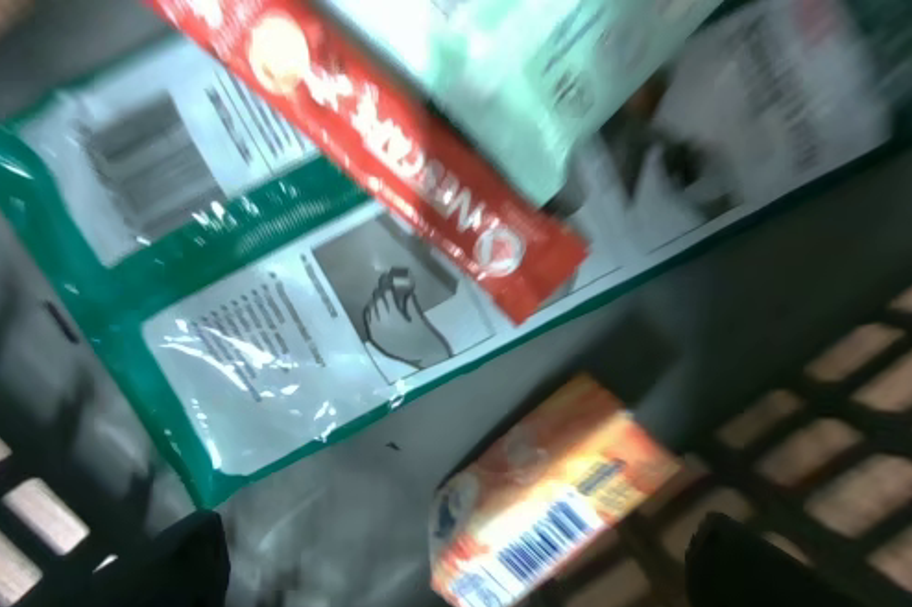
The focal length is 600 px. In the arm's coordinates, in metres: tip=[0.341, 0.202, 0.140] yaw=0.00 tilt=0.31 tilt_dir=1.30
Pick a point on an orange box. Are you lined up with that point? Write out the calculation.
Orange box: pixel (573, 467)
Spot straight below the gripper: (422, 380)
Offset right in the picture ≈ 0.041 m
Offset up in the picture ≈ -0.016 m
Picture right, in the arm's axes = (cos(yaw), sin(yaw)) = (cos(0.00), sin(0.00)) = (1.000, 0.000)
Picture up, in the arm's axes = (-sin(yaw), cos(yaw)) = (0.000, 1.000)
Move = offset right * picture right + offset up * picture up = 0.041 * (1.000, 0.000) + (-0.016) * (0.000, 1.000) = (0.041, -0.016) m
New position = tip + move = (0.341, 0.202) + (0.041, -0.016) = (0.382, 0.186) m
Distance to move = sqrt(0.041^2 + (-0.016)^2) = 0.044 m
Lined up (within 0.02 m)? 0.044 >= 0.02, so no
